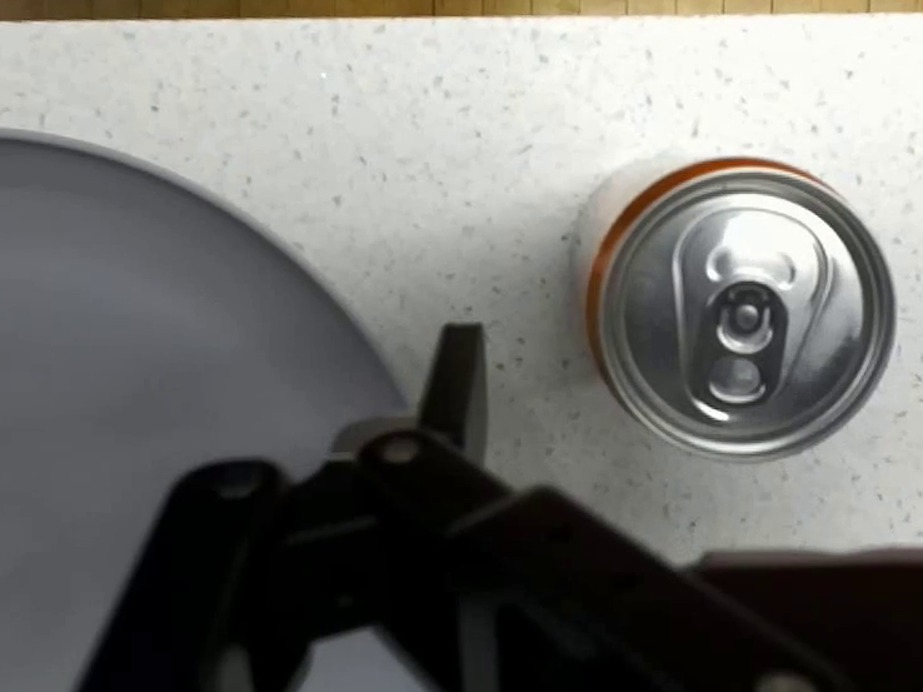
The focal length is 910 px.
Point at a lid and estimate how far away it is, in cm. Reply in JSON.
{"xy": [748, 307], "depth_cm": 16.3}
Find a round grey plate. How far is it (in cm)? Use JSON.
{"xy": [43, 334], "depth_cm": 26.3}
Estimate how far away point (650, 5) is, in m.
1.107
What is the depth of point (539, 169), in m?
0.264
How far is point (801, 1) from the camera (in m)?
1.109
